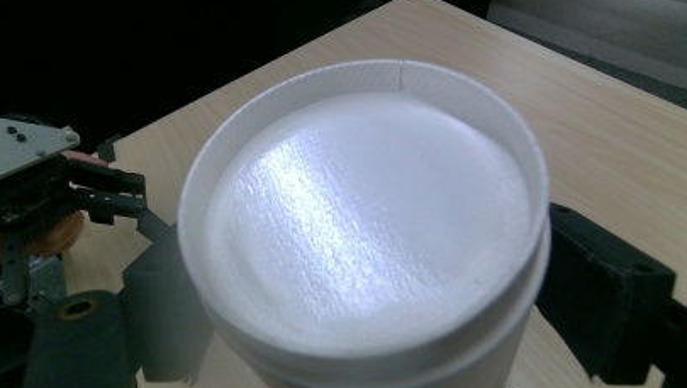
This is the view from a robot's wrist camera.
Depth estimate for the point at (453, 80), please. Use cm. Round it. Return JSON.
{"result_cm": 8}

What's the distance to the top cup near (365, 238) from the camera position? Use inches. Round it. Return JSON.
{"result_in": 3}

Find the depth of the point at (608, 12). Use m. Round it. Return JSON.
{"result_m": 1.63}

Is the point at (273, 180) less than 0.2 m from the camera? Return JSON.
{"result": true}

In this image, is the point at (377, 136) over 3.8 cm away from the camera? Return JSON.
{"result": true}

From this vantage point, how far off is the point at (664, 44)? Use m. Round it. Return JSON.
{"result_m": 1.45}

